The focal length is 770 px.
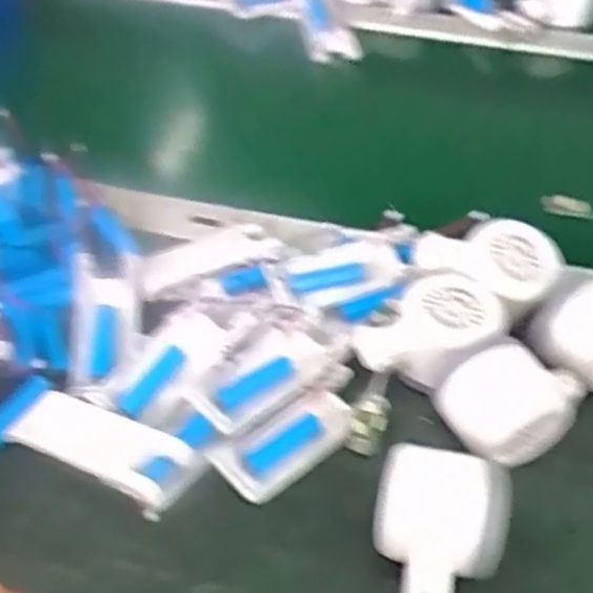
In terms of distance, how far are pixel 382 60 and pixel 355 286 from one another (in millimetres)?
403

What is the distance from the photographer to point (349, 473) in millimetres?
425

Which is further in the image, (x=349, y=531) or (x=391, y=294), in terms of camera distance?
(x=391, y=294)

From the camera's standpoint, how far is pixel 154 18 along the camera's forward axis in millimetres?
843

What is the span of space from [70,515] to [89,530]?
0.015 meters

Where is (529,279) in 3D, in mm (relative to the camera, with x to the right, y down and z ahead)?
(141, -9, 474)

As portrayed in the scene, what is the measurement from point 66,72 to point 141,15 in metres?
0.141

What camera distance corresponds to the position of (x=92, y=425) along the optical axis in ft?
1.374

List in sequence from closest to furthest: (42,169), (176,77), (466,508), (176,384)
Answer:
1. (466,508)
2. (176,384)
3. (42,169)
4. (176,77)

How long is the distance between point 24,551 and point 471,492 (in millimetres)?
233

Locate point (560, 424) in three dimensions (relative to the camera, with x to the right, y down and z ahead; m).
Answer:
(0.147, 0.072, 0.428)

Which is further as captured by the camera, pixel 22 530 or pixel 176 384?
pixel 176 384

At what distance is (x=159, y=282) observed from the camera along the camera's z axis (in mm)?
511

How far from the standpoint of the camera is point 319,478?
0.424m

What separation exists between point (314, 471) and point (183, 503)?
0.076m

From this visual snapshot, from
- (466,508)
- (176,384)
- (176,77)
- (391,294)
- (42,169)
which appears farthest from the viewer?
(176,77)

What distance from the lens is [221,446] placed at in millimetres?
426

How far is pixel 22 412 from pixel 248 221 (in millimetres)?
215

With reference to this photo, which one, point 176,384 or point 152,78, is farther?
point 152,78

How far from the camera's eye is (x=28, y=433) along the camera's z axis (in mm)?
415

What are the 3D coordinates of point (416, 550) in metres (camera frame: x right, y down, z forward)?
(0.059, 0.126, 0.369)

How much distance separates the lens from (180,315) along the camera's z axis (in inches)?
18.27

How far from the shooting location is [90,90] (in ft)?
3.099
